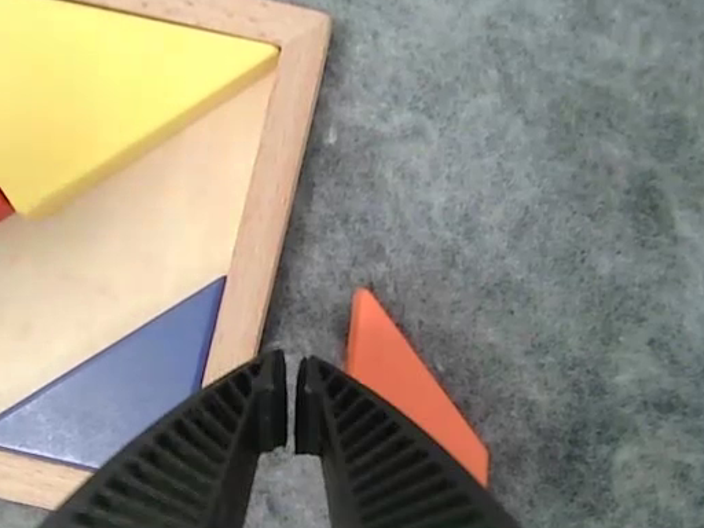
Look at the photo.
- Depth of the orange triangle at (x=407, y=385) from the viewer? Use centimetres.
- 14.2 centimetres, roughly.
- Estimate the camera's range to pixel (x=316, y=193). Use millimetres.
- It's roughly 152 millimetres from the lens.
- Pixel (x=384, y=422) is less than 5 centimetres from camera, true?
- no
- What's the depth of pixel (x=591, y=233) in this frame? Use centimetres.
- 15.7 centimetres.
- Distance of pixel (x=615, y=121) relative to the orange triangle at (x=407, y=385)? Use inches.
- Best guess: 3.2 inches.
